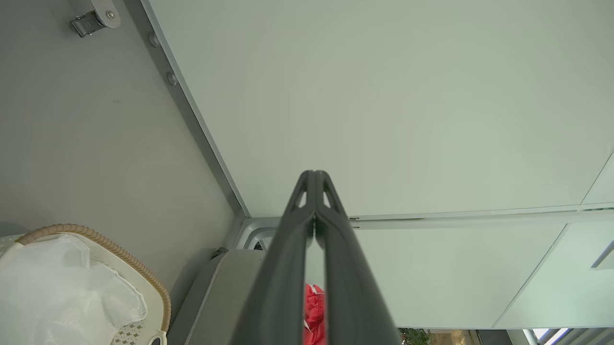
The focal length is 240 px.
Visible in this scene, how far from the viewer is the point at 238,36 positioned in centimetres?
56.7

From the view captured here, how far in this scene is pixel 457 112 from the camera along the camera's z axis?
1.973ft

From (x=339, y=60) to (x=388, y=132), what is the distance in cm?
23.5

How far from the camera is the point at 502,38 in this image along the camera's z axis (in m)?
0.485

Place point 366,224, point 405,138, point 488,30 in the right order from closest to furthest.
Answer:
point 488,30
point 405,138
point 366,224

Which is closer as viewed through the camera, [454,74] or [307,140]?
[454,74]

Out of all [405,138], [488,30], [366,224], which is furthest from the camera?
[366,224]

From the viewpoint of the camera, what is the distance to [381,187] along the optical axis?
2.584 feet

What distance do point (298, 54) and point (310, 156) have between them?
29.0 centimetres

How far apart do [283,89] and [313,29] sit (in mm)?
161

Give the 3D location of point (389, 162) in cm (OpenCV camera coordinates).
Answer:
(25.2, -6.7, 72.5)

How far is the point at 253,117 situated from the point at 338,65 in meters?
0.279

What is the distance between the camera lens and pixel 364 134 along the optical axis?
2.236ft

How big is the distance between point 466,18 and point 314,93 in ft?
1.201

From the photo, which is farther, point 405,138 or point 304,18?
point 405,138

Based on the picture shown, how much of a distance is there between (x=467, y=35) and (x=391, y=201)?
506 mm

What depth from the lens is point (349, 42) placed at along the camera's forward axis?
54.4 centimetres

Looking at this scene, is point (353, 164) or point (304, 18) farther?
point (353, 164)

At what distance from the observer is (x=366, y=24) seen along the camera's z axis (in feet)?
1.697

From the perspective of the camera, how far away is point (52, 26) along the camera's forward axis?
345 millimetres

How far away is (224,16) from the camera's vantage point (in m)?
0.543

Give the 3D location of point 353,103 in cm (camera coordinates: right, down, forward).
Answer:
(12.2, -21.5, 63.0)

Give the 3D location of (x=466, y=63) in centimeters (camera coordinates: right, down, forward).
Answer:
(36.8, -27.8, 53.1)
